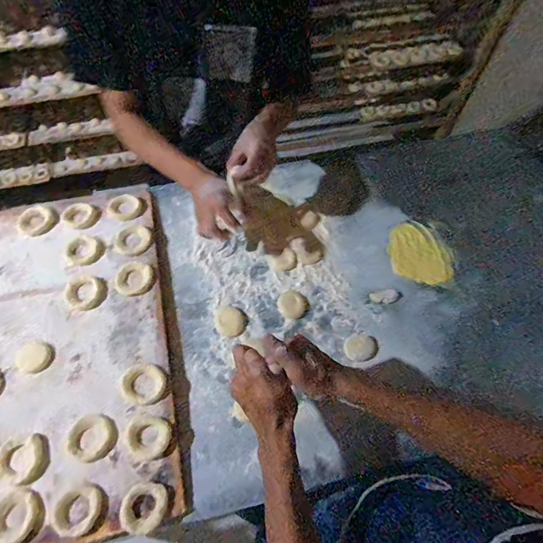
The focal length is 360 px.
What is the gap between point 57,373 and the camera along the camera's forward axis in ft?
1.884

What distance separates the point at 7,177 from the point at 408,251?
1.757m

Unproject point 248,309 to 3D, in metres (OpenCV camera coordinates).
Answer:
(-0.042, 0.068, 0.654)

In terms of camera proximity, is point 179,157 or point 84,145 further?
point 84,145

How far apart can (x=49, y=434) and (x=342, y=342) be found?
0.474 m

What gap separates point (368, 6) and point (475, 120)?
0.219m

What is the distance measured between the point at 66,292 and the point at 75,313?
4.6 centimetres

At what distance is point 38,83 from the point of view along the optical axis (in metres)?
1.386

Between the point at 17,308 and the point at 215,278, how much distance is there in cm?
34.3

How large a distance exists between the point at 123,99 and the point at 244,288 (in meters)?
0.417

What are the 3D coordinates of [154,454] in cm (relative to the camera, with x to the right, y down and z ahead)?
(-17.1, 26.7, 52.6)

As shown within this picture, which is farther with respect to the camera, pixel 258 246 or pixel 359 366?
pixel 258 246

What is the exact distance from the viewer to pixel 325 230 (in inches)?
28.61

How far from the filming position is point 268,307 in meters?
0.656

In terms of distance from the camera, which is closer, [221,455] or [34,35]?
[221,455]

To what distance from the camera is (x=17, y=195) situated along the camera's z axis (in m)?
1.658

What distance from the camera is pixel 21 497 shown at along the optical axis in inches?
19.50

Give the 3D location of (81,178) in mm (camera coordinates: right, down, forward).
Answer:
(-929, -454, 1761)

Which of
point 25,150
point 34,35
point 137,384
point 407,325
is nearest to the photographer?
point 137,384

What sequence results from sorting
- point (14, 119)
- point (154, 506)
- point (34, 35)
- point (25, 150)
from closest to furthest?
point (154, 506) < point (34, 35) < point (14, 119) < point (25, 150)

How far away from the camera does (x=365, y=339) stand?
0.621 meters

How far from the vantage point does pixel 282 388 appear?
42.6 centimetres

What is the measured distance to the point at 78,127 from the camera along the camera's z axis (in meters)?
1.538
